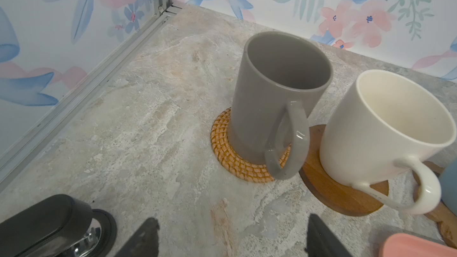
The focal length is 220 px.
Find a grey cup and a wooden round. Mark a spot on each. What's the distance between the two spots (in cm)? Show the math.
Grey cup: pixel (283, 51), depth ≈ 21.6 cm
Wooden round: pixel (347, 200), depth ≈ 22.7 cm
Offset across the image ≈ 16.1 cm
Depth offset = 22.7 − 21.6 = 1.1 cm
Total distance = √(offset across the image² + depth offset²) = √(16.1² + 1.1²) = 16.1 cm
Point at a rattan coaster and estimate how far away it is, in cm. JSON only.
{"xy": [251, 172], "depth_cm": 23.5}
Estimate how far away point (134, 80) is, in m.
0.300
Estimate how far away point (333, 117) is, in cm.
21.6
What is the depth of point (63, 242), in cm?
13.4
